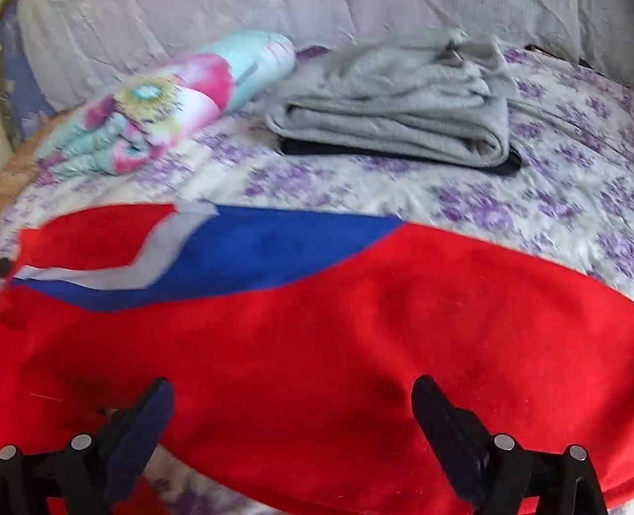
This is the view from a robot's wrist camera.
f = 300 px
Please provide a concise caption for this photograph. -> A robotic gripper is positioned over a spread-out red, blue and white fabric item, with other folded textiles behind it.
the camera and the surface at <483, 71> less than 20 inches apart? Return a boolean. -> true
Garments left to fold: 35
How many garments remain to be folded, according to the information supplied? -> There are 35 garments left to fold.
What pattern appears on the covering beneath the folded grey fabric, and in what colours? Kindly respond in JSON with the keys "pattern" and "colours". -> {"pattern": "floral", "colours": ["purple", "white"]}
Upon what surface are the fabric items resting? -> The fabric items are resting on a bed covered with a floral sheet or bedspread.
